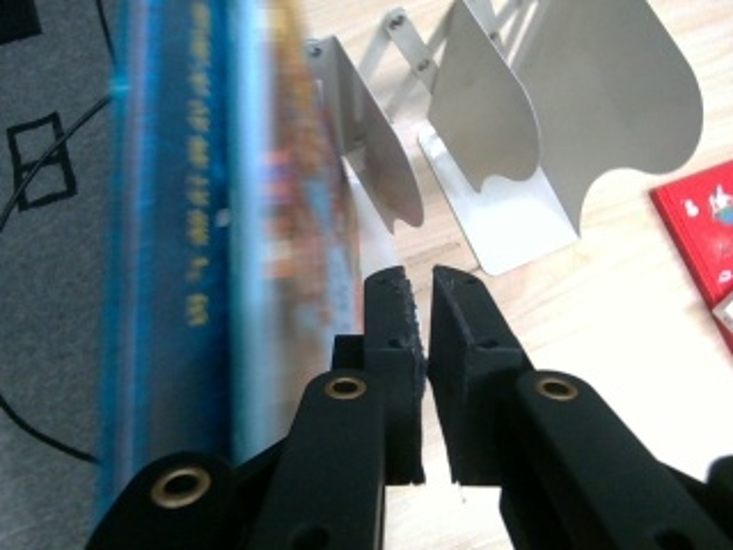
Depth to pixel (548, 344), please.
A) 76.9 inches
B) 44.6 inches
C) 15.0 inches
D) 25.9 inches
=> C)
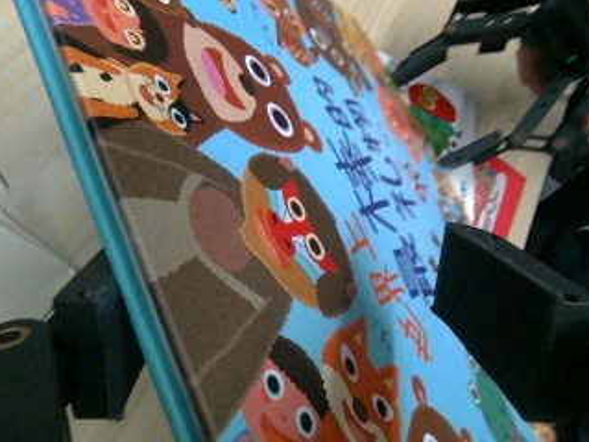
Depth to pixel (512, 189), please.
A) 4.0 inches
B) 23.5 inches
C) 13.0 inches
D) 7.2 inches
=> C)
